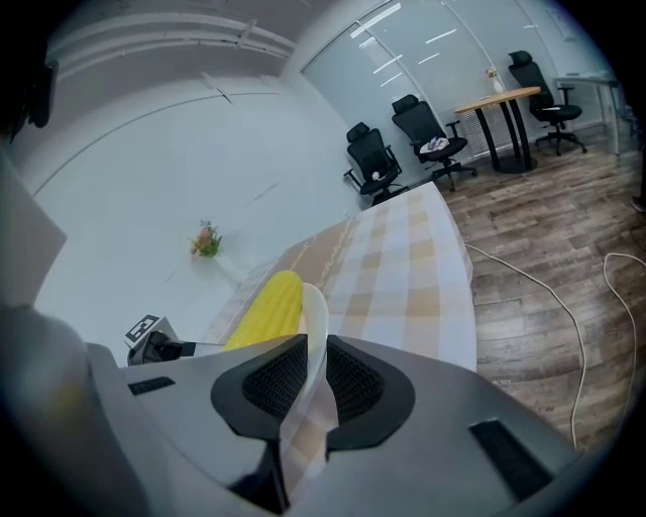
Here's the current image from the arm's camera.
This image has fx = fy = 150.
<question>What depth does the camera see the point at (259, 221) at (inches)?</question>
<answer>37.7</answer>
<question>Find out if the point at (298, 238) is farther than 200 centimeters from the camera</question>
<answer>no</answer>
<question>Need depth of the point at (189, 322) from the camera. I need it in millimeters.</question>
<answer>582</answer>
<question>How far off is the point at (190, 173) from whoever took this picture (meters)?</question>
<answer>0.682</answer>
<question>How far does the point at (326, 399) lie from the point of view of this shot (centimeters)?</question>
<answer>11.3</answer>
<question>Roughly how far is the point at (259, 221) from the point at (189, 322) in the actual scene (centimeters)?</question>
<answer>71.9</answer>
